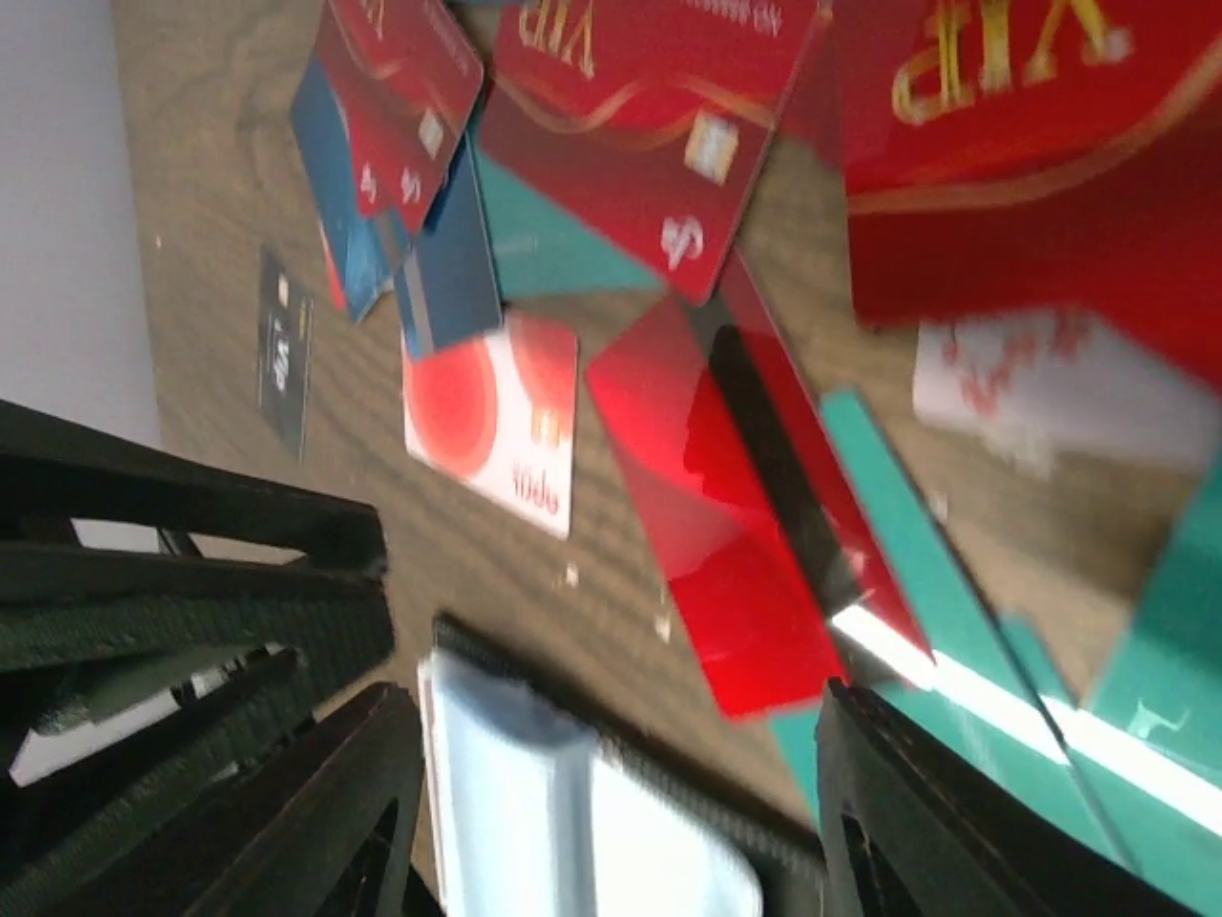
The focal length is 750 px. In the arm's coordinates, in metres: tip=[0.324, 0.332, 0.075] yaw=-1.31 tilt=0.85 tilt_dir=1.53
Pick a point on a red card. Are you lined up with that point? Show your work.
Red card: at (757, 530)
Spot straight below the gripper: (853, 607)
Error right in the image ≈ -0.021 m
Error up in the image ≈ 0.010 m
Image right, in the arm's axes = (cos(yaw), sin(yaw)) = (cos(-1.31), sin(-1.31)) = (0.258, -0.966)
Image up, in the arm's axes = (-sin(yaw), cos(yaw)) = (0.966, 0.258)
Move = error right · image right + error up · image up = -0.021 · (0.258, -0.966) + 0.010 · (0.966, 0.258) = (0.004, 0.023) m
New position = tip + move = (0.324, 0.332) + (0.004, 0.023) = (0.328, 0.355) m
Distance to move = √(0.004² + 0.023²) = 0.023 m
Lined up (within 0.02 m)? 0.023 ≥ 0.02, so no
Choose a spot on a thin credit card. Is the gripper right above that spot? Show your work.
Thin credit card: at (287, 304)
Spot straight below the gripper: (853, 607)
Error right in the image ≈ -0.261 m
Error up in the image ≈ 0.051 m
Image right, in the arm's axes = (cos(yaw), sin(yaw)) = (cos(-1.31), sin(-1.31)) = (0.258, -0.966)
Image up, in the arm's axes = (-sin(yaw), cos(yaw)) = (0.966, 0.258)
Move = error right · image right + error up · image up = -0.261 · (0.258, -0.966) + 0.051 · (0.966, 0.258) = (-0.018, 0.265) m
New position = tip + move = (0.324, 0.332) + (-0.018, 0.265) = (0.306, 0.597) m
Distance to move = √((-0.018)² + 0.265²) = 0.266 m
Lined up (within 0.02 m)? 0.266 ≥ 0.02, so no
